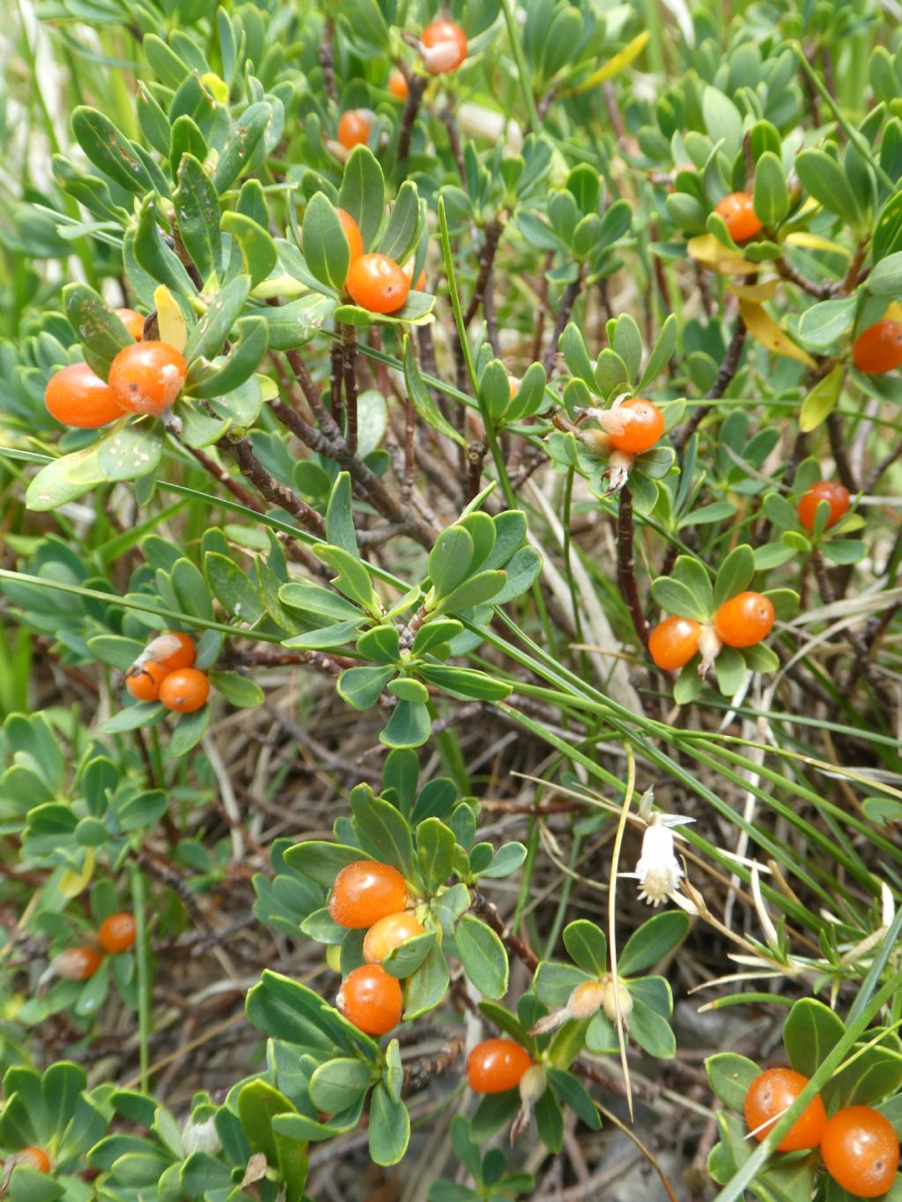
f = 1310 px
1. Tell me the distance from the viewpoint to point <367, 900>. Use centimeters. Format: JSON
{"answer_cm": 15.1}
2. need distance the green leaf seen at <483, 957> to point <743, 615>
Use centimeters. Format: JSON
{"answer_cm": 5.7}
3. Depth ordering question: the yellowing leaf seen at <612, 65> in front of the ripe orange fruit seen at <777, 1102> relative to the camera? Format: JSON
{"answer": false}
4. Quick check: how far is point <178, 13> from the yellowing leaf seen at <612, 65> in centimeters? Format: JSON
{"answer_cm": 7.3}
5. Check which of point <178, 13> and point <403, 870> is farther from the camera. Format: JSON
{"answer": "point <178, 13>"}
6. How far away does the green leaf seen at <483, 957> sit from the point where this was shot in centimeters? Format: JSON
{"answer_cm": 15.0}
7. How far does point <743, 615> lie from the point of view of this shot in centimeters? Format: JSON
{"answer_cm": 17.2}
